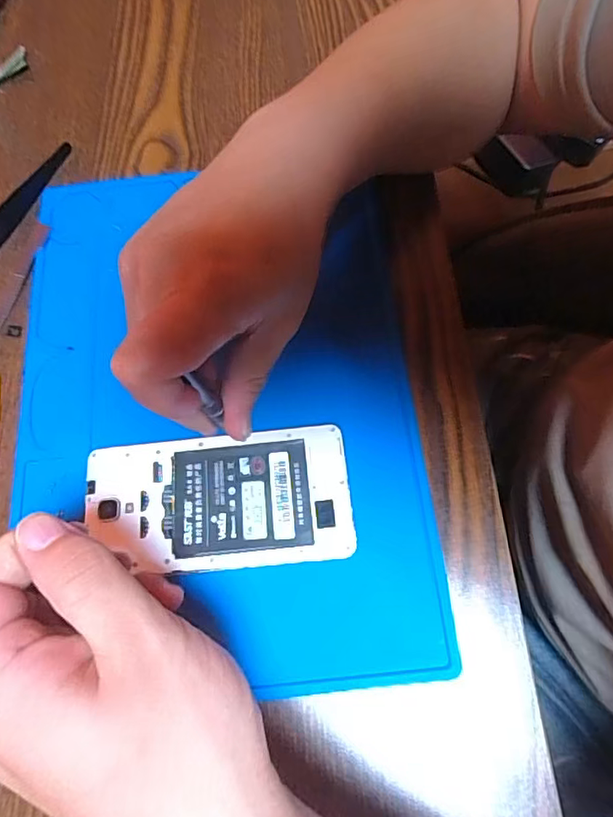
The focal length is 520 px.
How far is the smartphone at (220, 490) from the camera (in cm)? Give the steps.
Opposite edges: (84, 517), (350, 490)
Actual size across the line of sight ≈ 14.3 cm
Size in pixels = √((350 - 84)² + (517 - 490)²) = 267 px
Depth = focal length × actual size / size in pixels = 520 × 14.3 / 267 = 27.9 cm
